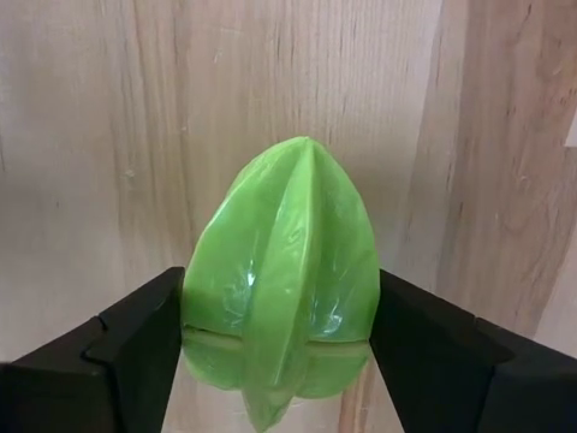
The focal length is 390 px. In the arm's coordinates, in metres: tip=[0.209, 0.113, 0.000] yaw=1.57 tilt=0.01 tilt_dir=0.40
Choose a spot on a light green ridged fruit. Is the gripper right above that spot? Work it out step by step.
Light green ridged fruit: pixel (279, 271)
Spot straight below the gripper: (281, 288)
Error right in the image ≈ -0.003 m
Error up in the image ≈ 0.016 m
Image right, in the arm's axes = (cos(yaw), sin(yaw)) = (cos(1.57), sin(1.57)) = (0.001, 1.000)
Image up, in the arm's axes = (-sin(yaw), cos(yaw)) = (-1.000, 0.001)
Move = error right * image right + error up * image up = -0.003 * (0.001, 1.000) + 0.016 * (-1.000, 0.001) = (-0.016, -0.003) m
New position = tip + move = (0.209, 0.113) + (-0.016, -0.003) = (0.193, 0.110) m
Length of the move = sqrt((-0.016)^2 + (-0.003)^2) = 0.016 m
Lined up (within 0.02 m)? 0.016 < 0.02, so yes
